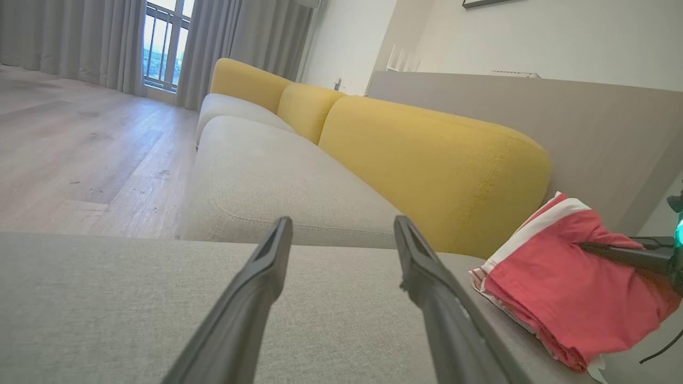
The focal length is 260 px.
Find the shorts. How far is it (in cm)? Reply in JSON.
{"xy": [560, 288], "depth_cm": 29.8}
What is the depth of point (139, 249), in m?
0.263
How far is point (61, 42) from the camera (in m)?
2.330
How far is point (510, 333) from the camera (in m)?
0.319
